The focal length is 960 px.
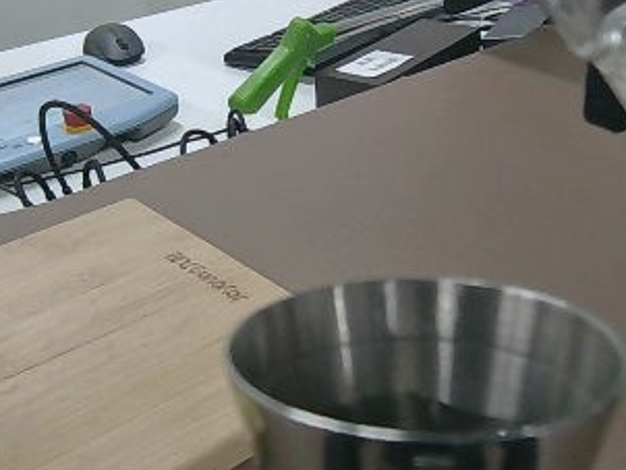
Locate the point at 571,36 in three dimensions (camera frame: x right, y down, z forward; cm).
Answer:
(4.0, -3.1, 14.7)

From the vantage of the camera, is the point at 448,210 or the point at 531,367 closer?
the point at 531,367

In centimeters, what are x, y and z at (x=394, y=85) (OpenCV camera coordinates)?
(7.3, -13.3, 85.0)

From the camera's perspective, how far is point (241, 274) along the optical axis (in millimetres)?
543

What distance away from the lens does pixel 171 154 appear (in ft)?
3.219

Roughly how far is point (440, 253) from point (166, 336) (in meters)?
0.183

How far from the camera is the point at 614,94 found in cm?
16.6

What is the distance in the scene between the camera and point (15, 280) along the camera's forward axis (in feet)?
1.797

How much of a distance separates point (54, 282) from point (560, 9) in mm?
442

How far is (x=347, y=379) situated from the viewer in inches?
6.07

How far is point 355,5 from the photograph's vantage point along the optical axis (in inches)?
53.97

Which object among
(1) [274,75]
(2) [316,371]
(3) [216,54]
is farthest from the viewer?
(3) [216,54]

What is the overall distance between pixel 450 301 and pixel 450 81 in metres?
0.720

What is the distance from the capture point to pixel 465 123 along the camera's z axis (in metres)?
0.770

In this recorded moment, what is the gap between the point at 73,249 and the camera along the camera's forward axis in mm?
577

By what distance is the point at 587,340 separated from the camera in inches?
6.00

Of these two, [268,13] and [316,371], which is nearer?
[316,371]

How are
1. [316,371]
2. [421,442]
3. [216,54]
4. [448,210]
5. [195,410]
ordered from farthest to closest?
1. [216,54]
2. [448,210]
3. [195,410]
4. [316,371]
5. [421,442]

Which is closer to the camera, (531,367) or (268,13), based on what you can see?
(531,367)

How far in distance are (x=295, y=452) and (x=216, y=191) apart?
0.559m

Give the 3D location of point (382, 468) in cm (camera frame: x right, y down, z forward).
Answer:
(0.9, 2.9, 12.0)

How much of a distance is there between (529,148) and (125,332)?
0.359 m

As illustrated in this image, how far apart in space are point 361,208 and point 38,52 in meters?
0.817
